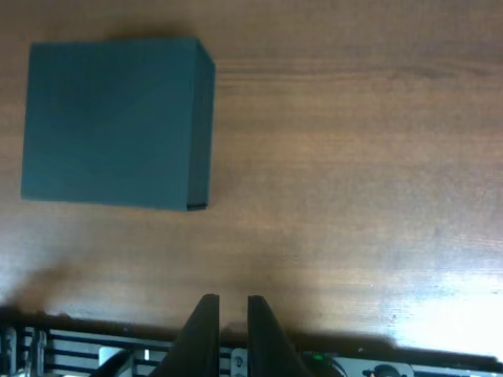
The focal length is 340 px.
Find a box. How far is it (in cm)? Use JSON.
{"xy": [117, 132], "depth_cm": 37.1}
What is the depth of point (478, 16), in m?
0.38
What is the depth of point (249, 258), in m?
0.43
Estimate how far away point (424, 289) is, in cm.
38.6
